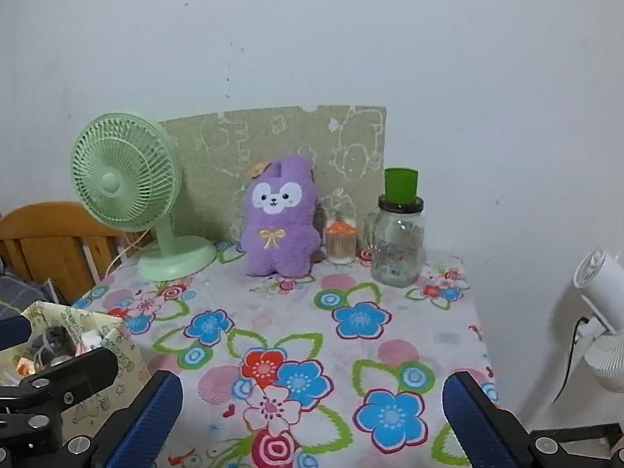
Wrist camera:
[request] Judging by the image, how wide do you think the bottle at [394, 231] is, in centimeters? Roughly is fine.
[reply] About 10 centimeters.
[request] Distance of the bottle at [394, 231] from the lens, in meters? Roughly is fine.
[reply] About 0.49 meters.
